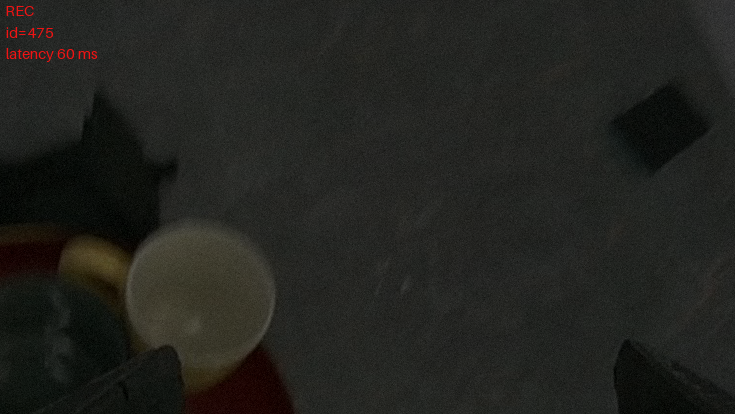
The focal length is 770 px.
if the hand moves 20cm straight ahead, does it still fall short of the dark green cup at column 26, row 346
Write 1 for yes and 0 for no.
0

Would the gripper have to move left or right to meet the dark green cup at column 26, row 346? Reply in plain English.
From the hand's current position, the dark green cup at column 26, row 346 is to the left.

